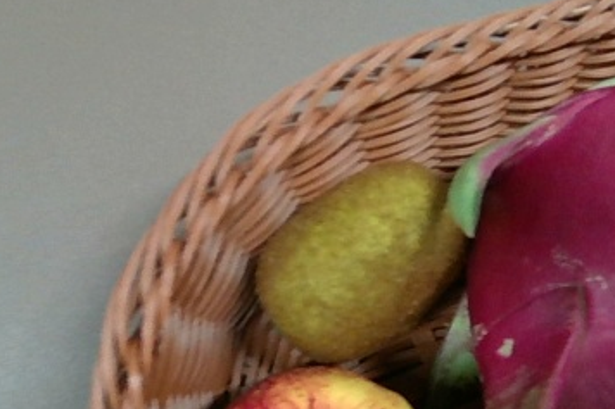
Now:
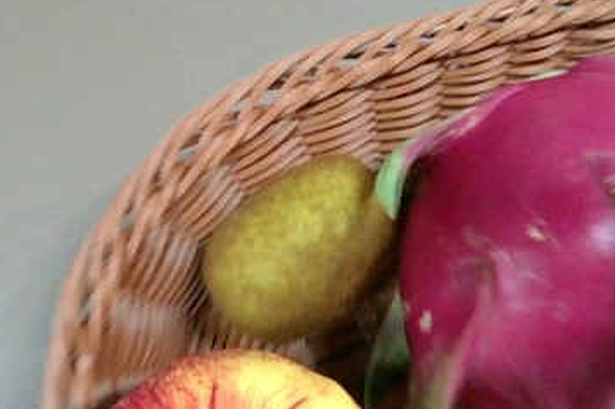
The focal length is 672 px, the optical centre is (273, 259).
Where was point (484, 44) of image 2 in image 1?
[558, 43]
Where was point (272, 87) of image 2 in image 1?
[334, 87]
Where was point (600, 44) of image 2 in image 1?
out of view
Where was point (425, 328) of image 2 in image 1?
[505, 356]
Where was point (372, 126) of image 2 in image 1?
[434, 131]
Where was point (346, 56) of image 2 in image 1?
[412, 55]
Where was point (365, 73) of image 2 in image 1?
[433, 73]
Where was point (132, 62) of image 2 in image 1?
[176, 58]
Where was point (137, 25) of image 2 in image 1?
[182, 18]
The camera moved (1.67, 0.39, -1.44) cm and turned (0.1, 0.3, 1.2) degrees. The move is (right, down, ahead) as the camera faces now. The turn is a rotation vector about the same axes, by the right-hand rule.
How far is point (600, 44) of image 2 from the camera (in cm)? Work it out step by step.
Match in image 1: out of view, so can't triangulate
Estimated depth ≈ 22.2 cm
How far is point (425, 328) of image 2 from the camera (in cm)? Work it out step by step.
Match in image 1: (505, 356)
Lens distortion: small
Without the rotation = (505, 356) rotated by (-0.1, -0.3, -1.2) degrees = (503, 352)
Disparity in x = 503 - 425 = 78 px
Pixels from centre = 503 - 273 = 230 px
Depth = (focal length × move right - pixels from centre × move ahead) / disparity = (672 × 1.67 - 230 × (-1.44)) / 78 = (1122.24 - (-331.2)) / 78 = 1453.44 / 78 = 18.6 cm
